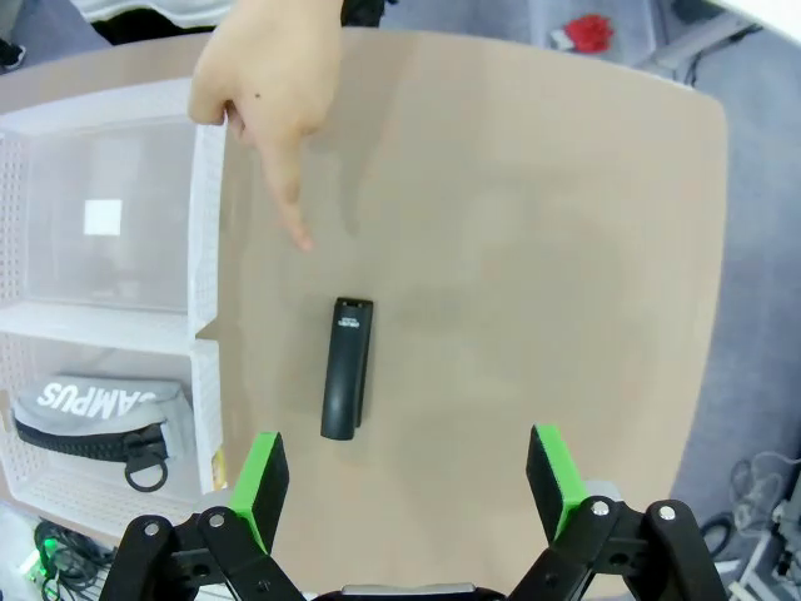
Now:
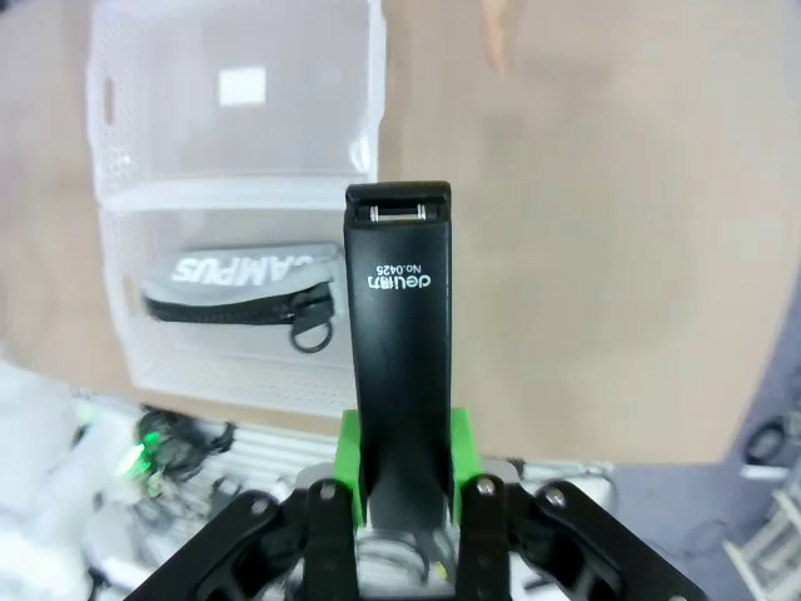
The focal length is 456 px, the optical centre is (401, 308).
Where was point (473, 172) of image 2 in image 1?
[311, 314]
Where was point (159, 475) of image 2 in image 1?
[57, 580]
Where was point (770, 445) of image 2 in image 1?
[717, 541]
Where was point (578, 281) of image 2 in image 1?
[432, 427]
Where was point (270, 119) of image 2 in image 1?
[124, 252]
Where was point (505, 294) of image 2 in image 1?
[352, 441]
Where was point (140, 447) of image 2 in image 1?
[39, 551]
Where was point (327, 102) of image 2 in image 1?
[172, 238]
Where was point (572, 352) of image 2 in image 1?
[433, 499]
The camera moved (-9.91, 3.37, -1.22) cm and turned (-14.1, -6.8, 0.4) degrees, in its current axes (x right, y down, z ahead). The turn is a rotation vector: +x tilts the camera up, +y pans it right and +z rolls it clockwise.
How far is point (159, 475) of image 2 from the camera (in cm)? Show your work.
Same point in image 1: (57, 580)
Lens distortion: too large to triangulate
Depth ≈ 74.7 cm
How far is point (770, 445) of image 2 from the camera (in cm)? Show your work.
Same point in image 1: (717, 541)
Lens distortion: too large to triangulate
Depth ≈ 147.3 cm
